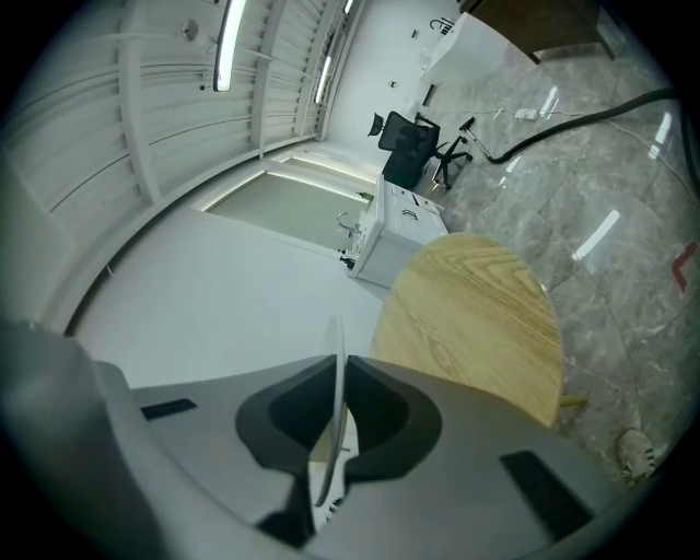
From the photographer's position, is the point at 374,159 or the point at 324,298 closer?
the point at 324,298

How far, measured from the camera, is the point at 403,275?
1.708 feet

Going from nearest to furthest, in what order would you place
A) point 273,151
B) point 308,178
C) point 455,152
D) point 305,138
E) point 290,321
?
point 290,321 < point 455,152 < point 308,178 < point 273,151 < point 305,138

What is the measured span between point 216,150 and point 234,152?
1.275 feet

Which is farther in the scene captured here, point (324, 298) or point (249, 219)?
point (249, 219)

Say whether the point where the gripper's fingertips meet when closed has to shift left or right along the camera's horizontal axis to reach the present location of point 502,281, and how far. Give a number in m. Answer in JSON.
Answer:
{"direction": "right", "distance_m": 0.209}

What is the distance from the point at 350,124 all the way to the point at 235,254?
15.421 feet

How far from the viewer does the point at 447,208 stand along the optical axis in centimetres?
148.1

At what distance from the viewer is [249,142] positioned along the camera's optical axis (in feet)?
6.49

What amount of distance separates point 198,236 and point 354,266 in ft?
4.20

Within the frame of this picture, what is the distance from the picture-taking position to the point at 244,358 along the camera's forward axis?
705 mm

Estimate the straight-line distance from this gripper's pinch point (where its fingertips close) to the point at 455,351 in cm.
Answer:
21.7

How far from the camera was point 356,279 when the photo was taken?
121.5cm

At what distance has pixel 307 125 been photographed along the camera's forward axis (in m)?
3.27

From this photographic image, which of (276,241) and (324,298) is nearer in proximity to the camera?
(324,298)

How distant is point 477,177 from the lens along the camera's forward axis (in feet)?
3.60

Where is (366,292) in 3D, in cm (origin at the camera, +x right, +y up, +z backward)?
(12.6, -12.0, -117.0)

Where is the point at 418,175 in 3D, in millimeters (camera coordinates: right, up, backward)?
(1066, 1549, -2215)

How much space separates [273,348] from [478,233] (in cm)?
153.4

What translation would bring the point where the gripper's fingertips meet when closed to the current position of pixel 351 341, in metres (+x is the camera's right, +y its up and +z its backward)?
(0.021, -0.333, -0.820)

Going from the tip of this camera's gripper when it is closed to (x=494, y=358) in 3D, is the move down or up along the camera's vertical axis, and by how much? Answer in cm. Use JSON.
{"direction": "down", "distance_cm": 4.8}

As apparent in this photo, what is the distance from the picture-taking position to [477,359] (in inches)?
6.91

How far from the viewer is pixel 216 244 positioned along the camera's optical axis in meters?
1.05

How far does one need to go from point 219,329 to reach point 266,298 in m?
0.32

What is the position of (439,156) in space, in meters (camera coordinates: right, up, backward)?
(0.962, 1.274, -1.416)

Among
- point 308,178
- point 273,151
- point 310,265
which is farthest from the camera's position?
point 273,151

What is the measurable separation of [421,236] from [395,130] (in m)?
1.64
